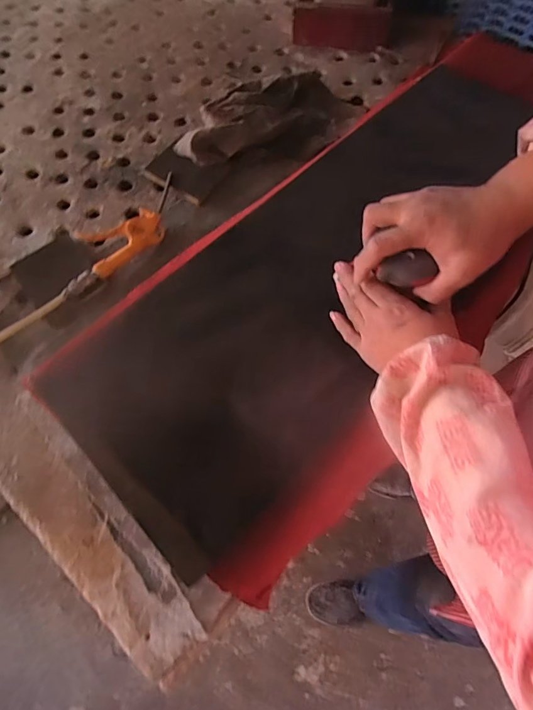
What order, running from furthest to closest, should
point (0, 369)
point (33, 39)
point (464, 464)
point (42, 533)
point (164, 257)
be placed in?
1. point (33, 39)
2. point (164, 257)
3. point (0, 369)
4. point (42, 533)
5. point (464, 464)

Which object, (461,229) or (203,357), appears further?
(203,357)

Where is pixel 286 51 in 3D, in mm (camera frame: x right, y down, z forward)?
(42, -630, 800)

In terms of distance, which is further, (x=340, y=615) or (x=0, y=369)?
(x=340, y=615)

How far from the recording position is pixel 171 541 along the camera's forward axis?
389mm

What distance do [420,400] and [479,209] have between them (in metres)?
0.17

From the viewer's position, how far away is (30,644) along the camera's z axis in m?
1.03

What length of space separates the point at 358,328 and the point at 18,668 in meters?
1.27

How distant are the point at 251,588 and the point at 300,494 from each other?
10.8 centimetres

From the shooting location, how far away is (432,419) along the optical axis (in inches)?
12.85

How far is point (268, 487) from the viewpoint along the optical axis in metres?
0.42

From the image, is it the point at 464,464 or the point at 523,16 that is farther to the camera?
the point at 523,16

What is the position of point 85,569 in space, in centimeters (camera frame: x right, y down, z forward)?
(-20.6, 24.4, 43.9)

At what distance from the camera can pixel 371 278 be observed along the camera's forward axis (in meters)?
0.40

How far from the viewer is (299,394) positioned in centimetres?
45.2

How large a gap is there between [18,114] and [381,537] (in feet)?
4.36

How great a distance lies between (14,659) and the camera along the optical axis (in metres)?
1.01

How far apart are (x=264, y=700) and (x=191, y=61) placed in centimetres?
149.3

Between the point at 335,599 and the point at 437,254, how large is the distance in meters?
0.98

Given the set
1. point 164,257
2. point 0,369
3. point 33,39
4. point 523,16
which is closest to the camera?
point 0,369

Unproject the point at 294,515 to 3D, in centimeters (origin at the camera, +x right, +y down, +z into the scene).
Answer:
(3.0, 17.4, 41.6)

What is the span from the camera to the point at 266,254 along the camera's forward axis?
52.5cm

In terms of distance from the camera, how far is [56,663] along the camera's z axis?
1017 millimetres
